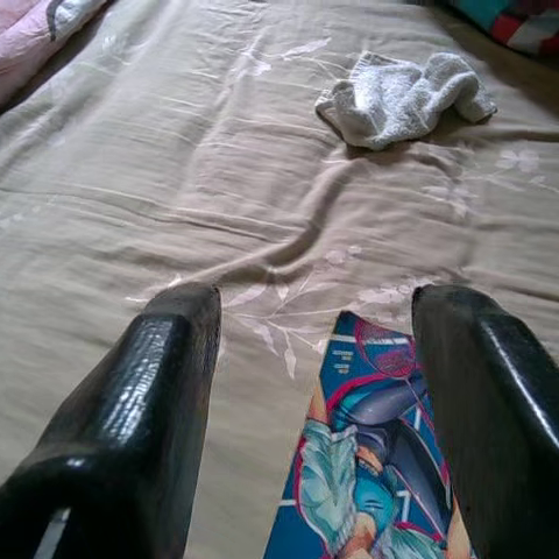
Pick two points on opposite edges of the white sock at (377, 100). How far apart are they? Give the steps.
Physical size ≈ 18.1 cm
Edge pixels: (320, 117), (475, 72)
Size in the image = √((475 - 320)² + (117 - 72)²) = 161 px
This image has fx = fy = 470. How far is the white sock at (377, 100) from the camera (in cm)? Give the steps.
Depth = focal length · physical size / size in the image = 470 · 18.1 / 161 = 52.8 cm
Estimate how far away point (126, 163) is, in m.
0.497
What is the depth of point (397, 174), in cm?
48.9
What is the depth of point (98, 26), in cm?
64.1
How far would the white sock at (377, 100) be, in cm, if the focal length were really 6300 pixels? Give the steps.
Depth = focal length · physical size / size in the image = 6300 · 18.1 / 161 = 708.3 cm
